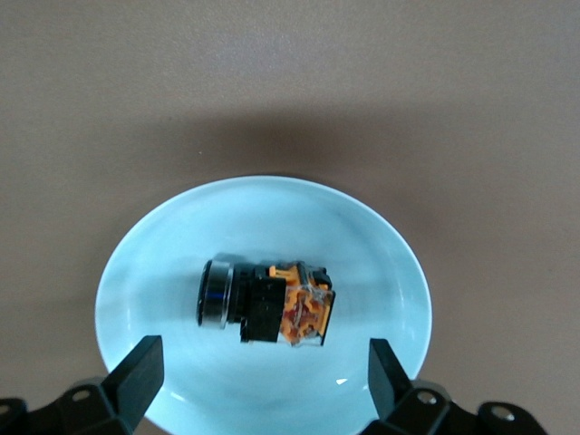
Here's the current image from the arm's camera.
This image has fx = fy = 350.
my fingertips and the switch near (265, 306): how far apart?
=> 2.1 cm
